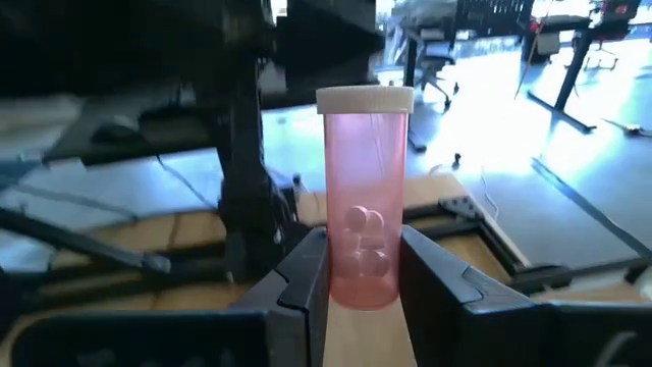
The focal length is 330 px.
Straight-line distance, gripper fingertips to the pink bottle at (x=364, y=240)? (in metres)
0.018
